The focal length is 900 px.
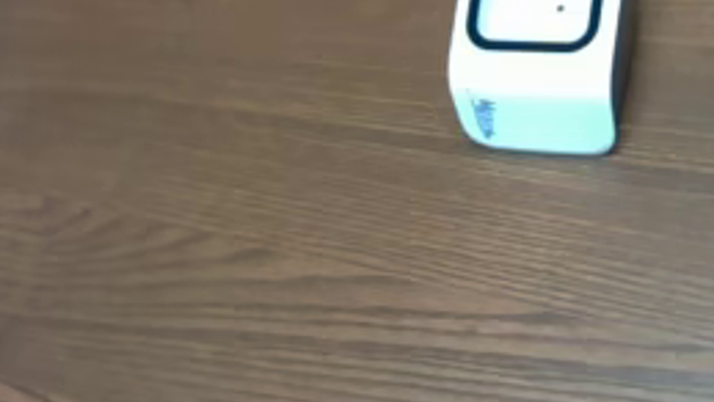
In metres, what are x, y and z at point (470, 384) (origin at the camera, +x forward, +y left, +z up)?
(0.452, -0.059, -0.094)

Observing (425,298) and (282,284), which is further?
(282,284)

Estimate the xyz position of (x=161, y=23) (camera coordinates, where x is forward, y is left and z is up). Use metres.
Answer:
(0.693, 0.138, 0.127)

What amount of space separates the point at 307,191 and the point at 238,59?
132 millimetres

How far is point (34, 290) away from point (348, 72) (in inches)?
9.63

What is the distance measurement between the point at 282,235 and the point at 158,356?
0.101 meters

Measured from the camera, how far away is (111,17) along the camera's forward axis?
0.718 metres

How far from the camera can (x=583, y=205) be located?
0.480 m

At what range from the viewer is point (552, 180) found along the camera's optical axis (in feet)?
1.622

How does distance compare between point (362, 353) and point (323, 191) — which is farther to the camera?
point (323, 191)

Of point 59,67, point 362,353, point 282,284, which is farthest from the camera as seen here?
point 59,67

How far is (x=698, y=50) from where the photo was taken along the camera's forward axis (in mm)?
501

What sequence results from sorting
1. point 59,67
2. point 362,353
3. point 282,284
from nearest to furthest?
point 362,353
point 282,284
point 59,67

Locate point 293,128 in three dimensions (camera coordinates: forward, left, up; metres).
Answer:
(0.590, 0.038, 0.045)

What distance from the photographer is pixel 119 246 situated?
0.595m

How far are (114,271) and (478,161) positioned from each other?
0.786 ft

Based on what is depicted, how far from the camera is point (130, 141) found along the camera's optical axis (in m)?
0.640

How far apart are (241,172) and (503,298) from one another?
20.3 centimetres

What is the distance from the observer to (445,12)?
59.1 cm

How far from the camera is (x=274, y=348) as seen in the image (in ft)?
1.673

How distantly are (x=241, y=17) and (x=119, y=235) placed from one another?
178mm

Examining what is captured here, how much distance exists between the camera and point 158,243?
1.916 feet

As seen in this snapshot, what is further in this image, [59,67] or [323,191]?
[59,67]
